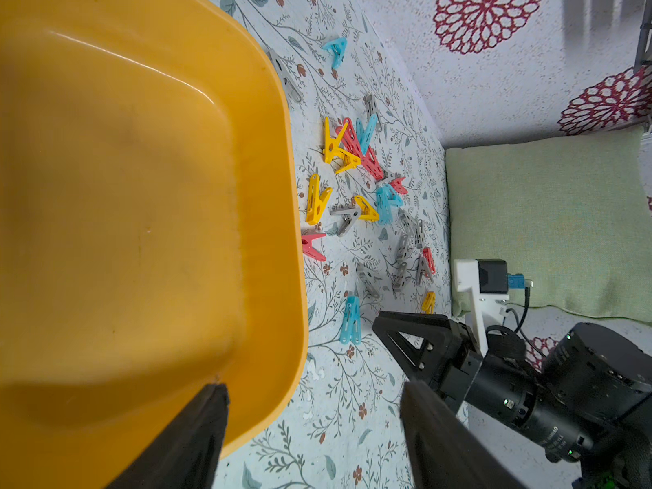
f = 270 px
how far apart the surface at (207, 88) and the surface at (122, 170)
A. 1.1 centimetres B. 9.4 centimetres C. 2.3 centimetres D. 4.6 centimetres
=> B. 9.4 centimetres
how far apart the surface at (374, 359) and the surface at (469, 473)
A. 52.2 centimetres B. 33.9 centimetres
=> B. 33.9 centimetres
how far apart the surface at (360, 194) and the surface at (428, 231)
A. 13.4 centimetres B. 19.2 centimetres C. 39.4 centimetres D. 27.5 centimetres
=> D. 27.5 centimetres
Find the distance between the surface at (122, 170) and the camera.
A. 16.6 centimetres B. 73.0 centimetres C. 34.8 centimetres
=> A. 16.6 centimetres
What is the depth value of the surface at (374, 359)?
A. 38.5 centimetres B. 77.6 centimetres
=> A. 38.5 centimetres
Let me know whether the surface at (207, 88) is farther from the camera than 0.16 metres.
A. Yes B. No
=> A. Yes
